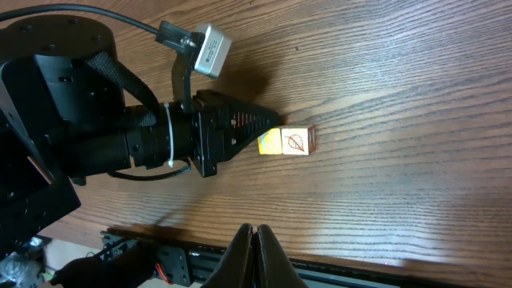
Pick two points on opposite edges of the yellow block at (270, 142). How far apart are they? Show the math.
Actual size ≈ 2.8 cm
Endpoints: (270, 130), (270, 154)
Size in the image = 154 − 130 = 24 px
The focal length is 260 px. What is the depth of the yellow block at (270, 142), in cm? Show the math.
Distance from the camera = focal length × actual size ÷ size in the image = 260 × 2.8 ÷ 24 = 30.3 cm
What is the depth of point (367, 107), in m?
0.28
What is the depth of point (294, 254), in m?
0.35
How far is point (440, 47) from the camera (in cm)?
23.6
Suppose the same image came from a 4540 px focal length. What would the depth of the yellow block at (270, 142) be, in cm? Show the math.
Distance from the camera = focal length × actual size ÷ size in the image = 4540 × 2.8 ÷ 24 = 529.7 cm
